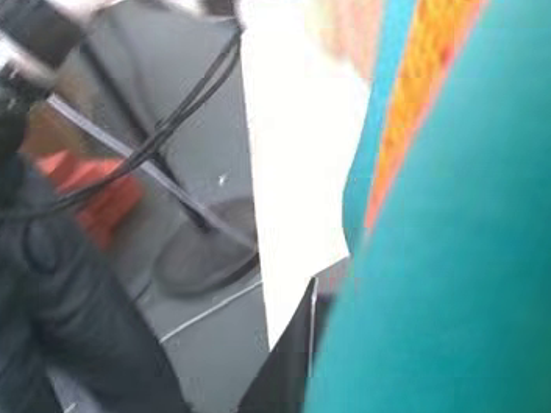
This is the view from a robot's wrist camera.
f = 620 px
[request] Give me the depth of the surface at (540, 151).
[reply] 1.8 inches.
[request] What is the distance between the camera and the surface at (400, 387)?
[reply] 1.9 inches.
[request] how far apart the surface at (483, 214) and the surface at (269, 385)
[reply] 1.5 inches.
